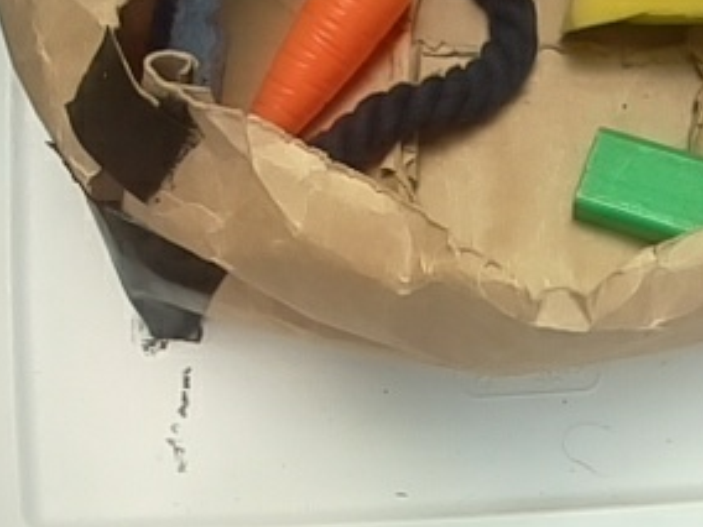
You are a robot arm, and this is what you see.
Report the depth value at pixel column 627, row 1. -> It's roughly 0.271 m from the lens.
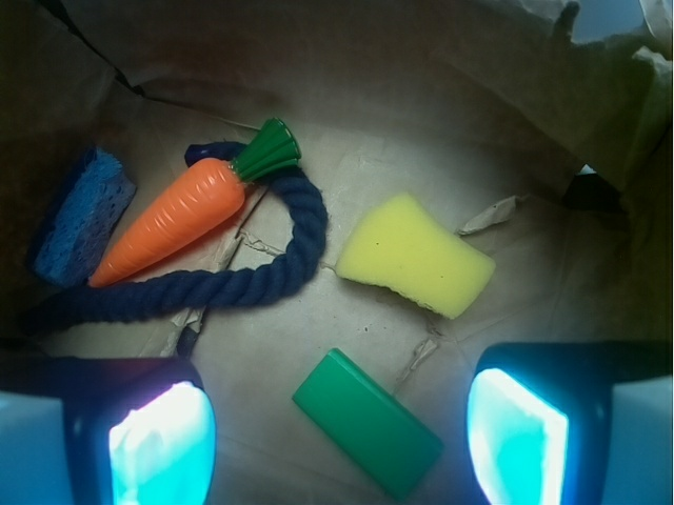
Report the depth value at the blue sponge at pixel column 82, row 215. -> It's roughly 0.163 m from the lens.
